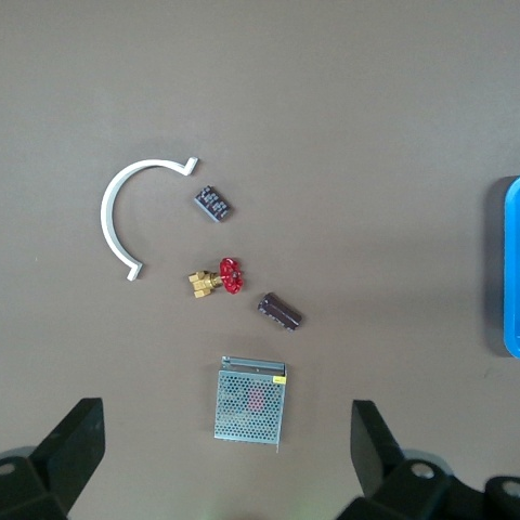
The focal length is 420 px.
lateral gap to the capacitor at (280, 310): right 0.048m
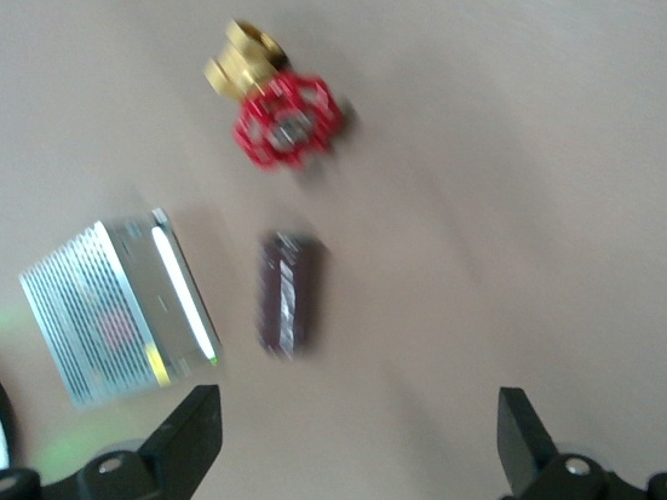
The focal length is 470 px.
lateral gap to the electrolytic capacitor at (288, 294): left 0.043m
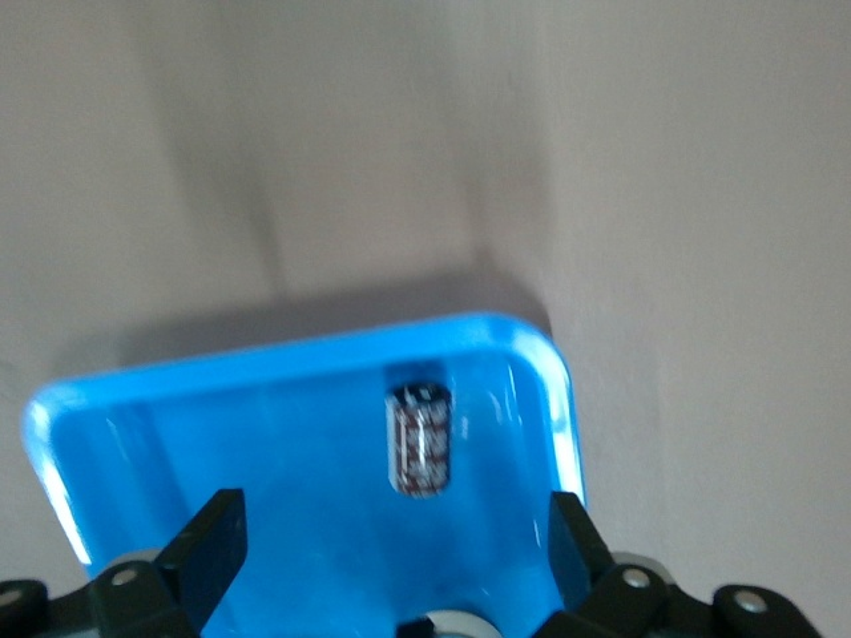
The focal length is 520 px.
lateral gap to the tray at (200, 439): left 0.113m
